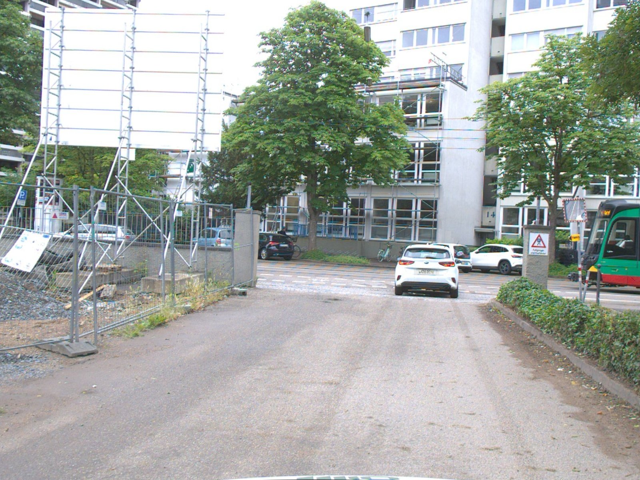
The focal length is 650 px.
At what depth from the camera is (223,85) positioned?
55.4ft

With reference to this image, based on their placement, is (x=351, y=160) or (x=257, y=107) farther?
(x=351, y=160)

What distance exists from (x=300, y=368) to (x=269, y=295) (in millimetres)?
7680

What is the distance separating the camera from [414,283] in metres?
18.2

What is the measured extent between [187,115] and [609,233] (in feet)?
54.3

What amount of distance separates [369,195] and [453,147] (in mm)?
6671

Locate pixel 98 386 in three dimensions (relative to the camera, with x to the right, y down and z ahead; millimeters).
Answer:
(-2210, 1387, 6426)

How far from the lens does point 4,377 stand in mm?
6591

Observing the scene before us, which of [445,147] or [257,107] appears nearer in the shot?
[257,107]

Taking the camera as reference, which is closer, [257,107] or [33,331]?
[33,331]

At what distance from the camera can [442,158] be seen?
4349 cm

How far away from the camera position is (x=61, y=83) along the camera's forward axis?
1729cm

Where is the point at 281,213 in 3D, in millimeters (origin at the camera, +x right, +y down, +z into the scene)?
(-3049, -1985, 50557)

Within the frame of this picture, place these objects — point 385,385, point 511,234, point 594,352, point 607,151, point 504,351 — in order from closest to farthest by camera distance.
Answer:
1. point 385,385
2. point 594,352
3. point 504,351
4. point 607,151
5. point 511,234

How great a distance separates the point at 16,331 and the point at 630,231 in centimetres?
2219

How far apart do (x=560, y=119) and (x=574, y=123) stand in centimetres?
113

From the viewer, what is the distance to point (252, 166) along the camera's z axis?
37303 millimetres

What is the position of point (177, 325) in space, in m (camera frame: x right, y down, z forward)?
(-2.26, 1.29, 10.26)

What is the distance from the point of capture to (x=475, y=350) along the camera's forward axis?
29.3 ft

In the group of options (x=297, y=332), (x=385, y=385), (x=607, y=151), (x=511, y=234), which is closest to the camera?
(x=385, y=385)

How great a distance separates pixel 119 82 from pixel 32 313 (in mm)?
8633

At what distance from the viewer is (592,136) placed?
3334 centimetres

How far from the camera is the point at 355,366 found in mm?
7636
